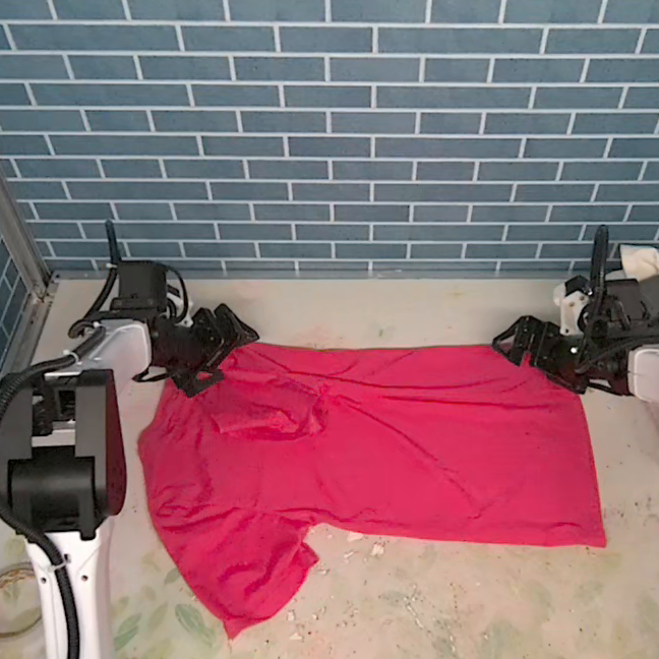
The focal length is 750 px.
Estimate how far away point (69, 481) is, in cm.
62.3
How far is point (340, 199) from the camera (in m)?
1.155
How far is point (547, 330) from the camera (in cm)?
99.1
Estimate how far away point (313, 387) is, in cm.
106.9
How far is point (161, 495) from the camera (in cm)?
97.1
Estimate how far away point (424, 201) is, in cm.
114.9
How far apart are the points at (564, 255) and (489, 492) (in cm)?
46.5
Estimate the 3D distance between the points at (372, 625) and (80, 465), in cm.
42.4
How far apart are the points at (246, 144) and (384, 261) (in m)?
0.312
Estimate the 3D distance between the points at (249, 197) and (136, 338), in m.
0.425
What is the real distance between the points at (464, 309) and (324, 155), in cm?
33.4
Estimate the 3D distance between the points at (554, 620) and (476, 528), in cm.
14.1
